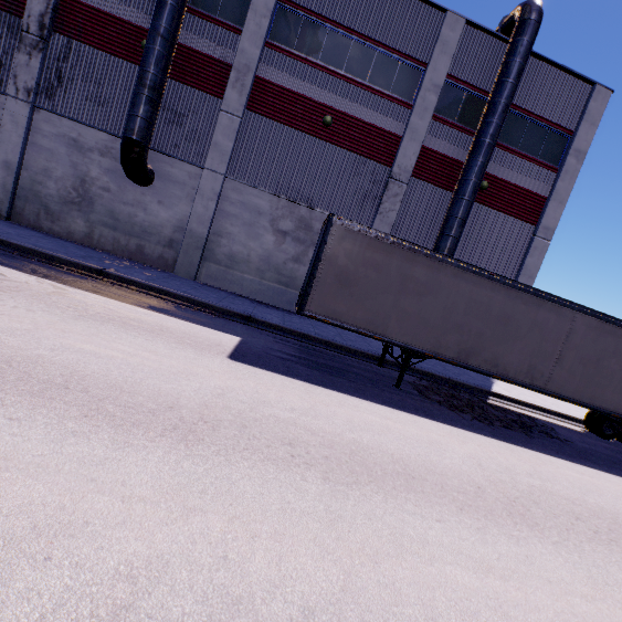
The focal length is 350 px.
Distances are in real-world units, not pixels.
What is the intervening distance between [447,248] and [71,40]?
17830 millimetres

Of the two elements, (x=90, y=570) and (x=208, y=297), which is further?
(x=208, y=297)

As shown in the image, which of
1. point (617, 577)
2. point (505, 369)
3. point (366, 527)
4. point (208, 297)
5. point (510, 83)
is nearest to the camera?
point (366, 527)

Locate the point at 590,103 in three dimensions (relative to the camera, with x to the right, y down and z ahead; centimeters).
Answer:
(1343, -994, 1671)

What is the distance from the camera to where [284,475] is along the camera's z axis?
4.28m

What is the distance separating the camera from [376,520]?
397 cm

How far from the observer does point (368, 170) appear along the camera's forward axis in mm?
16575

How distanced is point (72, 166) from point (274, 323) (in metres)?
11.5

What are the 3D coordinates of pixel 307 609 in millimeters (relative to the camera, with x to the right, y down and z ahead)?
(-21, 2293, 2669)

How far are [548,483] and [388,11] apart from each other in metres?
18.9

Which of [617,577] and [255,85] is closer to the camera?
[617,577]

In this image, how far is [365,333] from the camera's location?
986cm

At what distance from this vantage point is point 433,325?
995cm

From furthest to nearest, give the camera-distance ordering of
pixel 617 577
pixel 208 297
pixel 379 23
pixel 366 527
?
pixel 379 23 > pixel 208 297 > pixel 617 577 > pixel 366 527

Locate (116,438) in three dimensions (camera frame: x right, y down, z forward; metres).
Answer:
(-2.16, 1.42, 3.99)

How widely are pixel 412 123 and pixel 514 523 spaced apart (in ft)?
53.6

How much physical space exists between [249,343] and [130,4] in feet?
50.5

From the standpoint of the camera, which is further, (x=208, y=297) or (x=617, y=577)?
(x=208, y=297)

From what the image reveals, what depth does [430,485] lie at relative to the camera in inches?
204

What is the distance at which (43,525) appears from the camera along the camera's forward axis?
2.70 meters

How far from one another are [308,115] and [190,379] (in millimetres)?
14150

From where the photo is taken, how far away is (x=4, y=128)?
15.1 metres

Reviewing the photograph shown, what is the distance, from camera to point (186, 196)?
16144 mm
